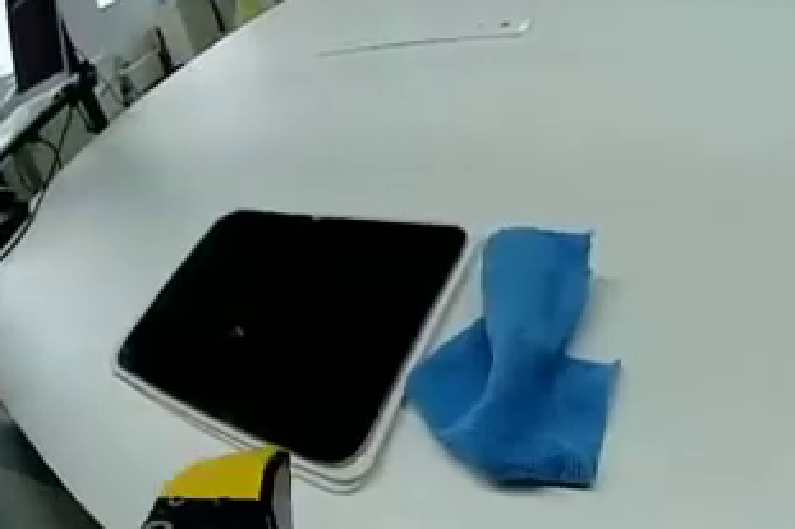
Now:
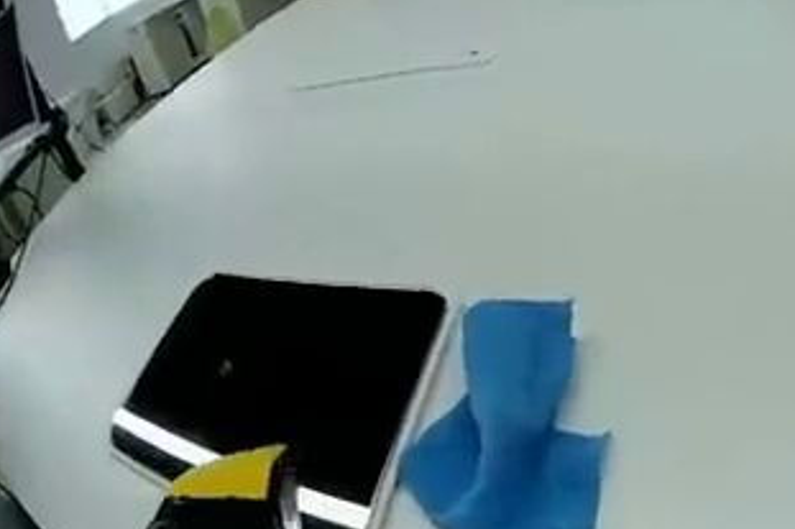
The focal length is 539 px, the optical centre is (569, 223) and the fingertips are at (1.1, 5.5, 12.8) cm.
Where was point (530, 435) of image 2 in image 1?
[542, 358]
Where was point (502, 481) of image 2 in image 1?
[510, 398]
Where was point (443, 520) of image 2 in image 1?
[447, 435]
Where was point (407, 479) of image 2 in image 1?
[414, 396]
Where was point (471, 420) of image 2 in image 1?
[484, 339]
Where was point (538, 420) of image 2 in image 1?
[550, 343]
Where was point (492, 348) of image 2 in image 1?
[510, 273]
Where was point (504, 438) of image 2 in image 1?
[516, 358]
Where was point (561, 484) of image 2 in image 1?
[568, 406]
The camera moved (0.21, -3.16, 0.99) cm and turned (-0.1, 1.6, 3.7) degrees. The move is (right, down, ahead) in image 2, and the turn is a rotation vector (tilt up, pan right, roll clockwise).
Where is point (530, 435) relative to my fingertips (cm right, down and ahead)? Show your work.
Same point in image 1: (542, 358)
Lens distortion: too large to triangulate
Depth ≈ 20.9 cm
Right of the camera ≈ -1.6 cm
Down from the camera ≈ 8.7 cm
Offset = (right, down, depth) − fingertips = (-1.6, 8.7, 20.9) − (1.1, 5.5, 12.8) = (-2.7, 3.2, 8.1) cm
Between the fingers? no
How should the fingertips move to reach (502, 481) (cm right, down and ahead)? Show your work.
Same point in image 1: (510, 398)
Lens distortion: too large to triangulate
Depth ≈ 19.3 cm
Right of the camera ≈ -2.7 cm
Down from the camera ≈ 10.1 cm
Offset = (right, down, depth) − fingertips = (-2.7, 10.1, 19.3) − (1.1, 5.5, 12.8) = (-3.8, 4.6, 6.5) cm
Between the fingers? no
